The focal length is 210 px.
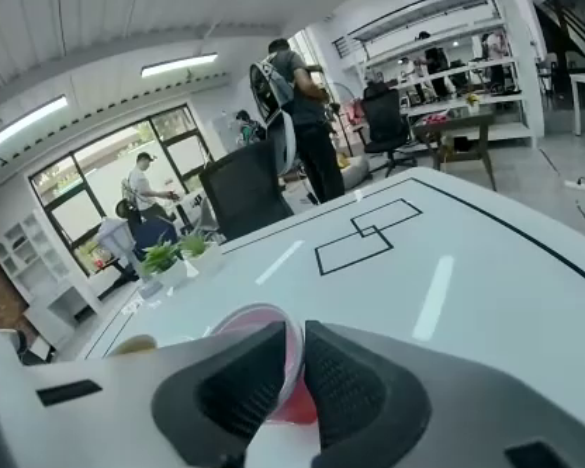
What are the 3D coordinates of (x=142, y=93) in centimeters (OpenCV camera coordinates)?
(-279.6, -256.3, 298.1)

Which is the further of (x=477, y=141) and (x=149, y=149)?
(x=149, y=149)

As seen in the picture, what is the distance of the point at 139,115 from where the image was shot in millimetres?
3171

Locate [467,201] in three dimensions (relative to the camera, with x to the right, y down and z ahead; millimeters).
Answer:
(244, -42, 244)

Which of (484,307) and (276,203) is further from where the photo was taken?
(276,203)

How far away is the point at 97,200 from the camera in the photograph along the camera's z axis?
2.94m

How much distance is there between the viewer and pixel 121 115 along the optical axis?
9.592 feet

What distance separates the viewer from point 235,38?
8.330 feet

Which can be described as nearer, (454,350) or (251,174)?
(454,350)

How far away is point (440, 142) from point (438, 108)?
2.662ft

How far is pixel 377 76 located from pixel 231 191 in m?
2.87

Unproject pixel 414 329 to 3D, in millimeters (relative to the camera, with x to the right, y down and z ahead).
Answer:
(98, 79, 153)

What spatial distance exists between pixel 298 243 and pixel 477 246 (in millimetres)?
250

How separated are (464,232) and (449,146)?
6.358 feet

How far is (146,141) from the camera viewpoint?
11.083 feet

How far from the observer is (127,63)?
1935 mm

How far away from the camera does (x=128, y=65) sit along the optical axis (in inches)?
78.08

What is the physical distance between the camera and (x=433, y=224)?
0.24 metres

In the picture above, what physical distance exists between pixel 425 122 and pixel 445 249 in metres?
1.73

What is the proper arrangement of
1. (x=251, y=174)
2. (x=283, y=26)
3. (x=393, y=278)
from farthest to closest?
1. (x=283, y=26)
2. (x=251, y=174)
3. (x=393, y=278)

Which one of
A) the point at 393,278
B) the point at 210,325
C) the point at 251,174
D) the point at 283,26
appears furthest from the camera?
the point at 283,26

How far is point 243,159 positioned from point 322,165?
2.266ft

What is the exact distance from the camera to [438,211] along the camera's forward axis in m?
0.26
